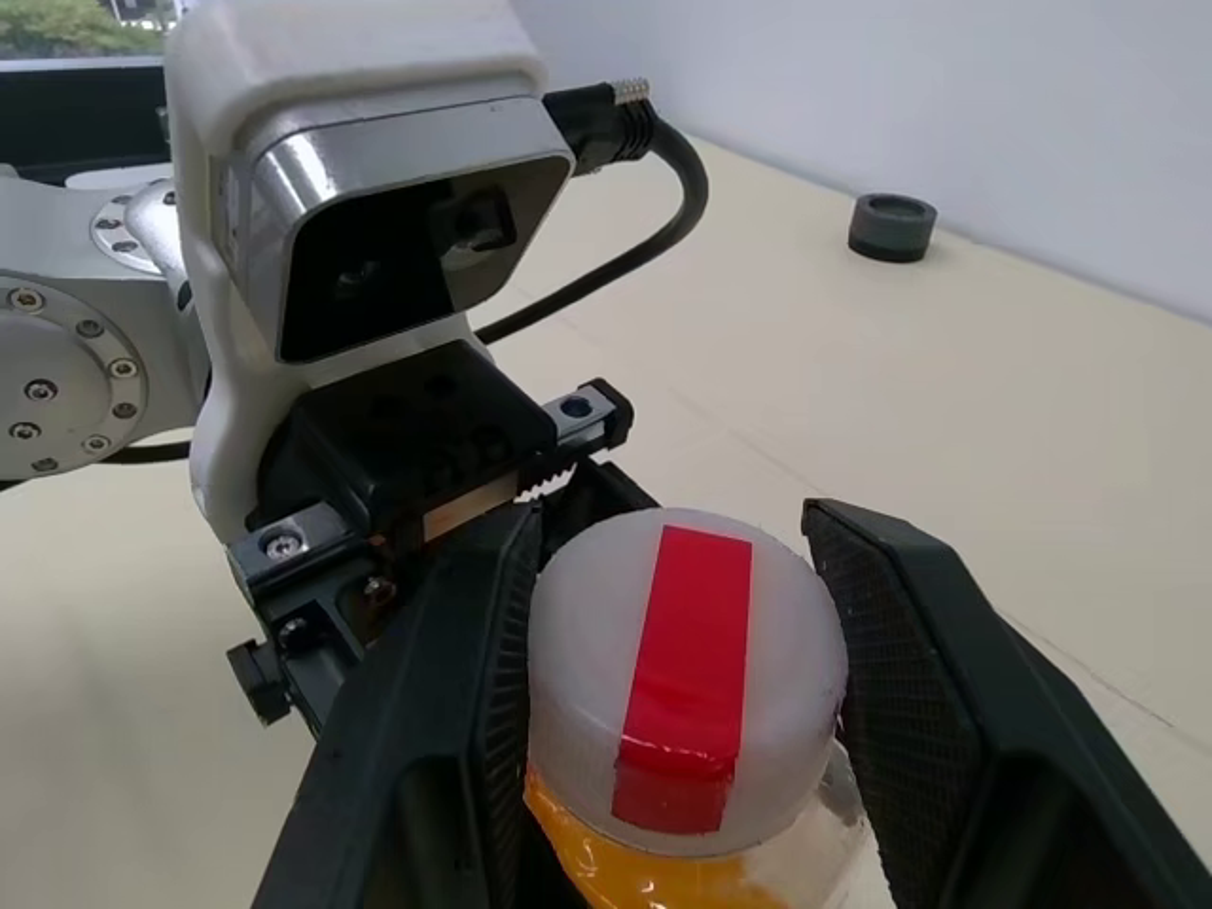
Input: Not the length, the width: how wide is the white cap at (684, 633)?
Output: Looks like 3.4cm.
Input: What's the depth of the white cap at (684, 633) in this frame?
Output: Estimated at 8.1cm.
